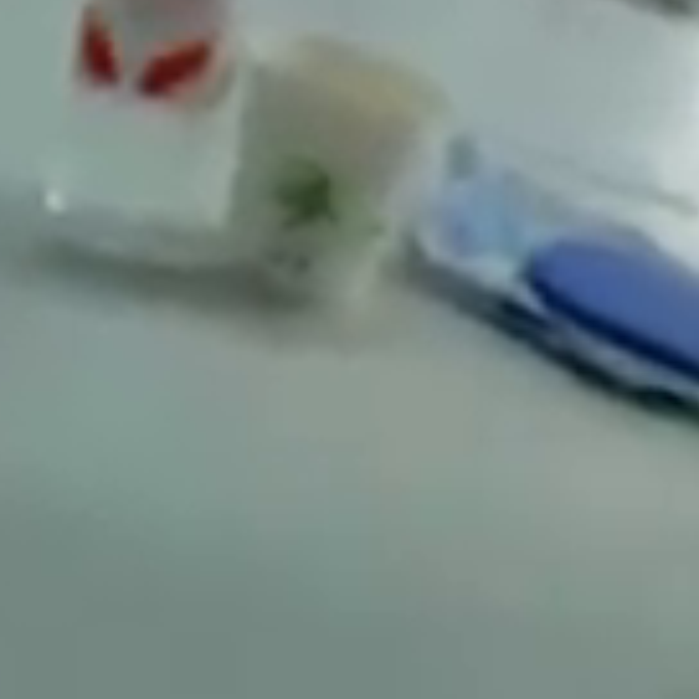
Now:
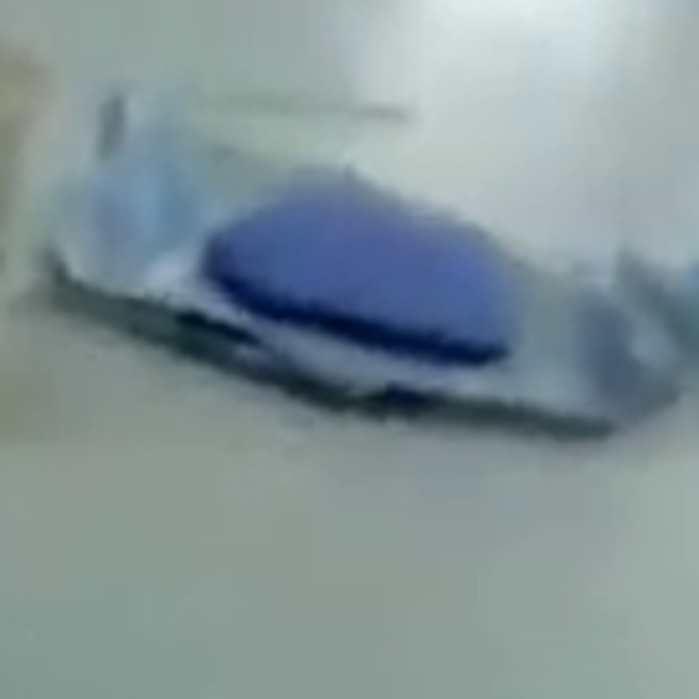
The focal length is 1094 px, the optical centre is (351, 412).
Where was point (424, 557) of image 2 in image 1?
[666, 511]
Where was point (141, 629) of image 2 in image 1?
[449, 501]
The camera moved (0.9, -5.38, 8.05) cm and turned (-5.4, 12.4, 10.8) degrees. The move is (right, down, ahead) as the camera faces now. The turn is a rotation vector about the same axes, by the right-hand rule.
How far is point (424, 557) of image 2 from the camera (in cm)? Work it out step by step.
Same point in image 1: (666, 511)
Lens distortion: too large to triangulate
Depth ≈ 29.4 cm
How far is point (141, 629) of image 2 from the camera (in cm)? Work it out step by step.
Same point in image 1: (449, 501)
Lens distortion: small
With the camera's turn undone = (449, 501) rotated by (5.4, -12.4, -10.8) degrees = (218, 400)
Parallax in y = 400 − 629 = -229 px
Pixels from centre = 400 − 412 = -12 px
Depth = (focal length × move down − pixels from centre × move ahead) / parallax = (1094 × (-5.38) − (-12) × 8.05) / (-229) = (-5885.72 − (-96.6)) / (-229) = -5789.12 / (-229) = 25.3 cm
